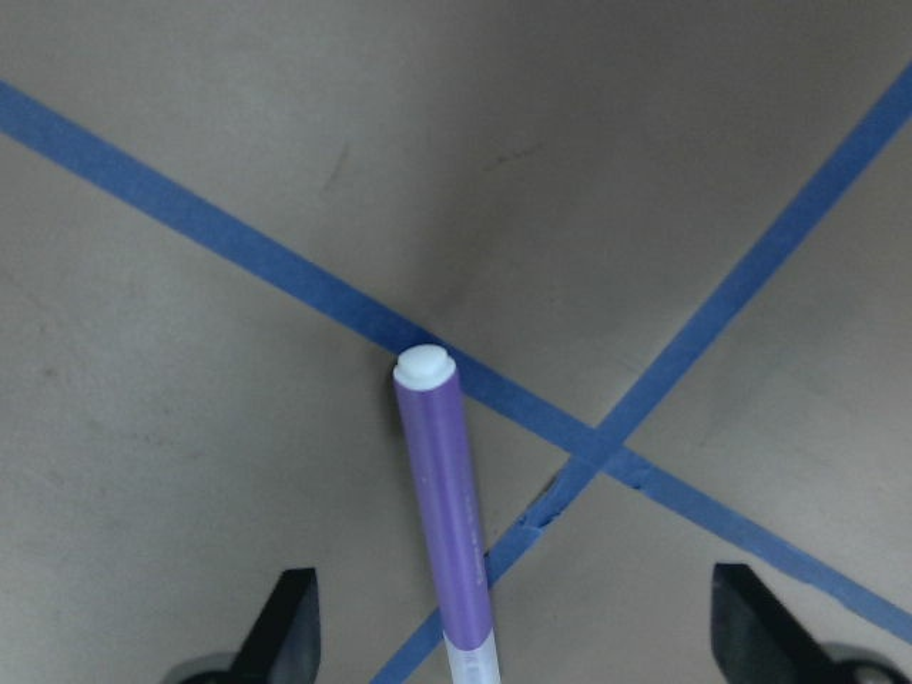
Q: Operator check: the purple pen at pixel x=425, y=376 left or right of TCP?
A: left
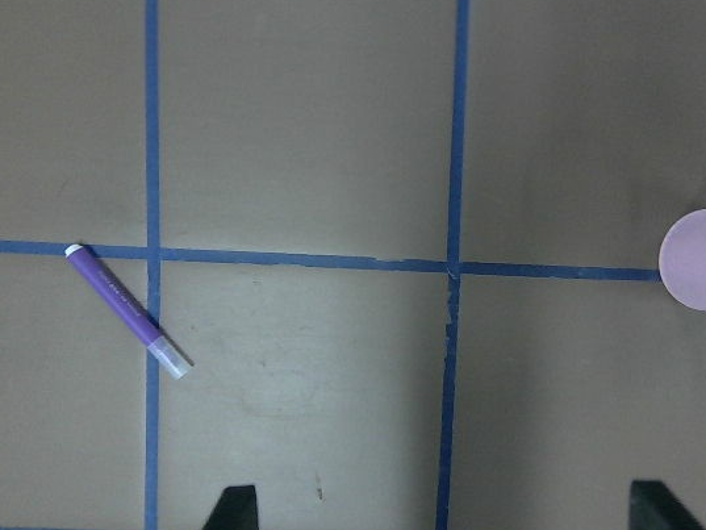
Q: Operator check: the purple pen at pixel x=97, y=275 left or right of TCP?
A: left
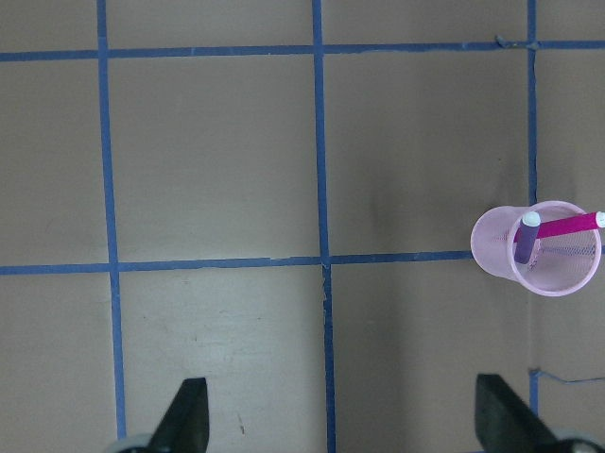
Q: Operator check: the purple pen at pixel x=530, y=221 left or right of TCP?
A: right
